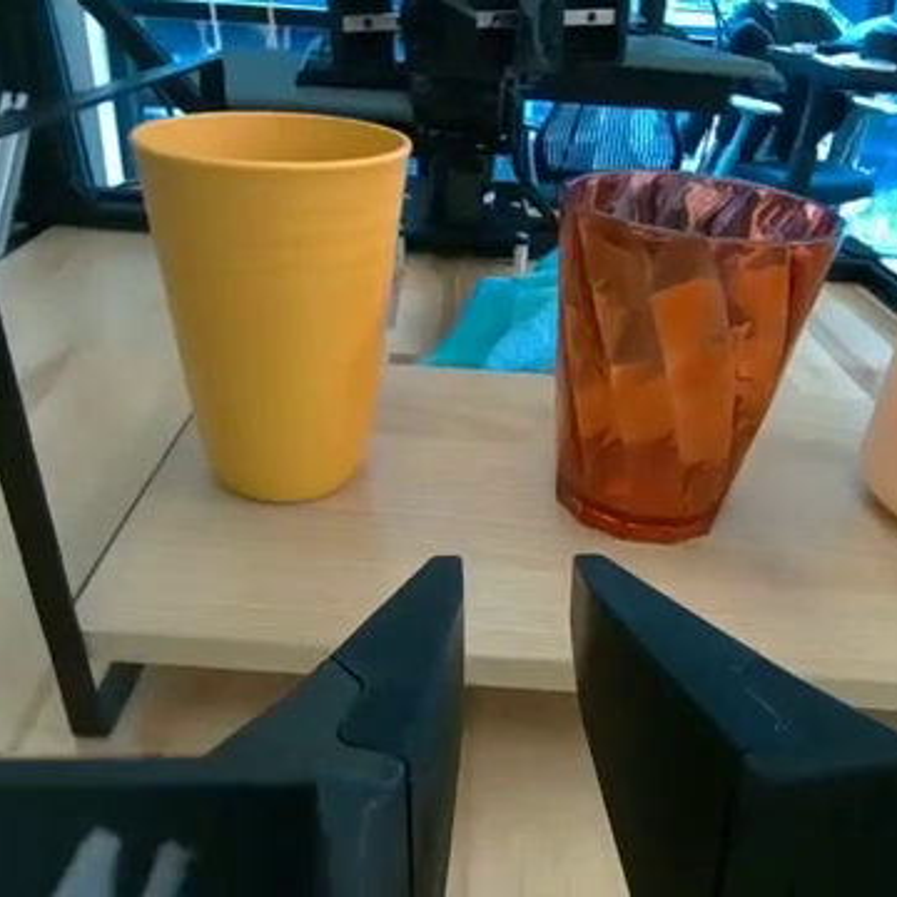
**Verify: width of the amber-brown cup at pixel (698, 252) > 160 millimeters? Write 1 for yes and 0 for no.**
0

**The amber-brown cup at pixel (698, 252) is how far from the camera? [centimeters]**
23

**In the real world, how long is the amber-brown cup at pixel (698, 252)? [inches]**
5

